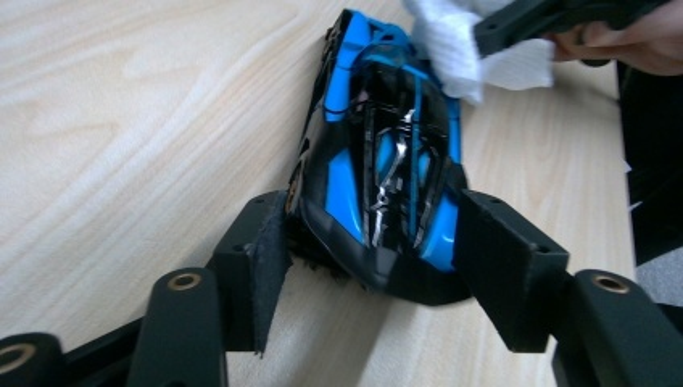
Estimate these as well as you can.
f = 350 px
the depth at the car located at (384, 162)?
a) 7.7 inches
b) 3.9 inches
b
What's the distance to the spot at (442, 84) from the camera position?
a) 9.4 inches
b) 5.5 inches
b
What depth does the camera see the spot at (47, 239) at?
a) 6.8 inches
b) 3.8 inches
b
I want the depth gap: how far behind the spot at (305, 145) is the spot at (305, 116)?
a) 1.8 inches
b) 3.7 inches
a
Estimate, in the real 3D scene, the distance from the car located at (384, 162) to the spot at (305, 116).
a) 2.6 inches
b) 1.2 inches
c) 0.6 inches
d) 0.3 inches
a
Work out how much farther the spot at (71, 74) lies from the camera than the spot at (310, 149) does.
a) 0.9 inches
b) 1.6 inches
a
